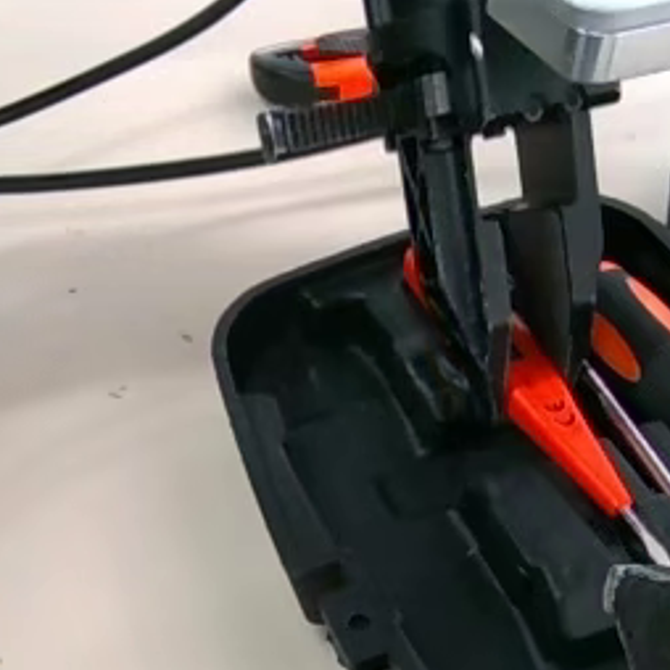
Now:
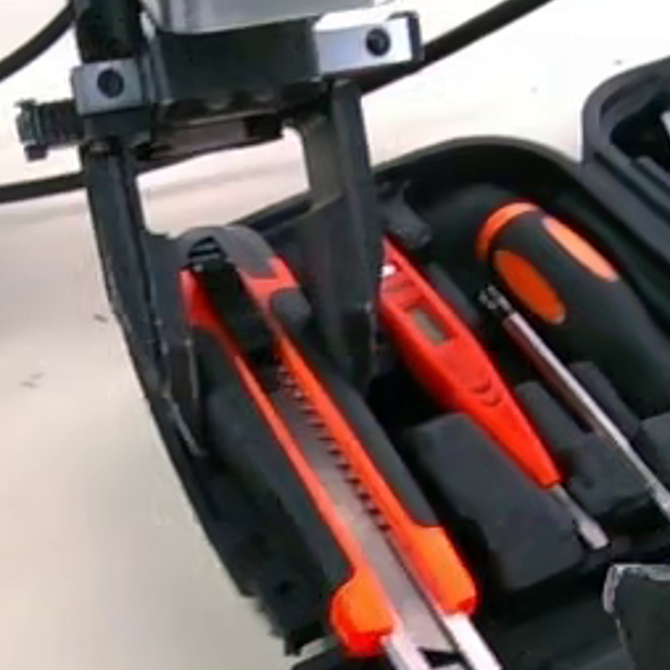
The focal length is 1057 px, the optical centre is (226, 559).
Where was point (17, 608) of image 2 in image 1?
[94, 613]
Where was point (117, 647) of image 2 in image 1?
[187, 659]
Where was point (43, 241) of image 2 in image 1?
[137, 258]
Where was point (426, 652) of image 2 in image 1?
moved
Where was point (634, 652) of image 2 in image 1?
on the gripper
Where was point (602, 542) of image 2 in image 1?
hidden
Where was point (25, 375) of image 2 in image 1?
[112, 389]
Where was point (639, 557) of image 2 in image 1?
out of view
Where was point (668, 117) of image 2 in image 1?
out of view
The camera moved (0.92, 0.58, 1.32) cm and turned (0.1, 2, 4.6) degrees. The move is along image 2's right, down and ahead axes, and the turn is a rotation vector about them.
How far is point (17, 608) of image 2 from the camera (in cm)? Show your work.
Same point in image 1: (94, 613)
Lens distortion: small
With the camera's turn undone = (94, 613) rotated by (-0.1, -2, -4.6) degrees = (61, 627)
Disparity in x = 61 − 17 = 44 px
Pixels from centre = 61 − 226 = -165 px
Depth = (focal length × move right − pixels from centre × move ahead) ÷ disparity = (1057 × 0.92 − (-165) × 1.32) ÷ 44 = (972.44 − (-217.8)) ÷ 44 = 1190.24 ÷ 44 = 27.1 cm
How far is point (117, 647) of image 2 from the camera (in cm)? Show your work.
Same point in image 1: (187, 659)
Lens distortion: small
With the camera's turn undone = (187, 659) rotated by (-0.1, -2, -4.6) degrees = (158, 665)
Disparity in x = 158 − 117 = 41 px
Pixels from centre = 158 − 226 = -68 px
Depth = (focal length × move right − pixels from centre × move ahead) ÷ disparity = (1057 × 0.92 − (-68) × 1.32) ÷ 41 = (972.44 − (-89.76)) ÷ 41 = 1062.2 ÷ 41 = 25.9 cm
